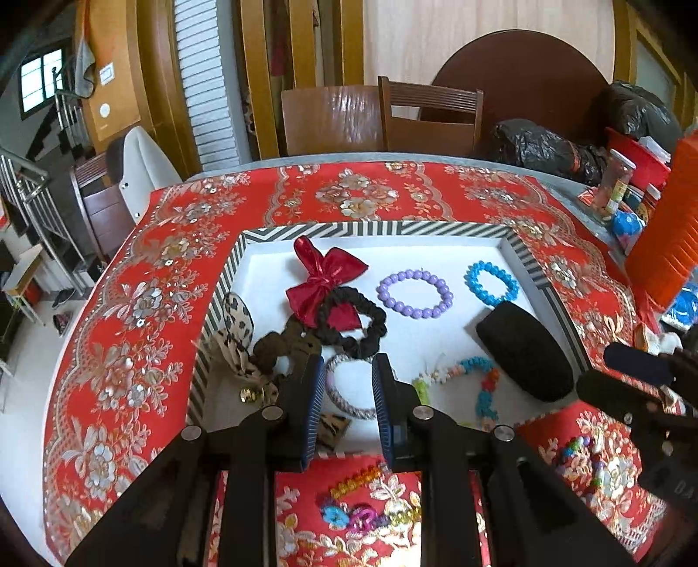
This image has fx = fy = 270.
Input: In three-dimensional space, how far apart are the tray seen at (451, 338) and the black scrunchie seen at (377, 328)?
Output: 7.0cm
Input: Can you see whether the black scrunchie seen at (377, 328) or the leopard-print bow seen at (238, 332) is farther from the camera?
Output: The black scrunchie
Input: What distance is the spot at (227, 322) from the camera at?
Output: 18.5cm
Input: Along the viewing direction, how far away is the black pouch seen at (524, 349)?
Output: 18.7cm
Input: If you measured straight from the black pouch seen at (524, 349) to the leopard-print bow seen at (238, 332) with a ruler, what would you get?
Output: 23.1cm
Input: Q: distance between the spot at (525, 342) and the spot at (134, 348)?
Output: 38.8cm
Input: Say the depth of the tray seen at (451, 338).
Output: 23.1cm
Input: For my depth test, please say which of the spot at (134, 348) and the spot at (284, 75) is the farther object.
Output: The spot at (284, 75)
